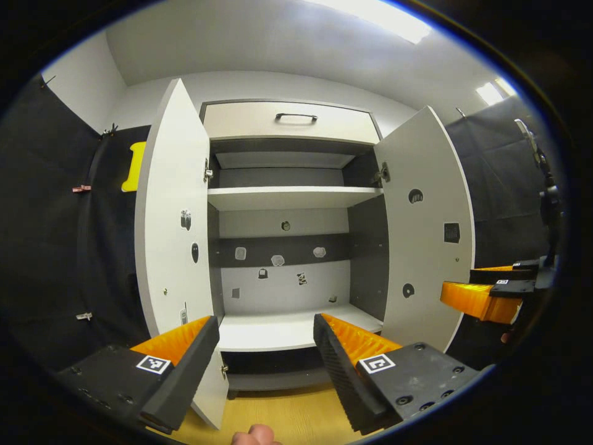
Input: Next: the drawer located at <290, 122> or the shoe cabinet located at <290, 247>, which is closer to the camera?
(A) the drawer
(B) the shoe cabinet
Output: A
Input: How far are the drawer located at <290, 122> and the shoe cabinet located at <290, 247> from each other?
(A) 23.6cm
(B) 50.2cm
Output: B
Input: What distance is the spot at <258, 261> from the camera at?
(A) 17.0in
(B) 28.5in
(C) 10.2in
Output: B
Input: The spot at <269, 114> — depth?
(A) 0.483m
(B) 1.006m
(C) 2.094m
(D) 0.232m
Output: A
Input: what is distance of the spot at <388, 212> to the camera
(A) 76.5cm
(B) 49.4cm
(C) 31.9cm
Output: B
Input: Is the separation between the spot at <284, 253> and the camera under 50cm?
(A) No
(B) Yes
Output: A
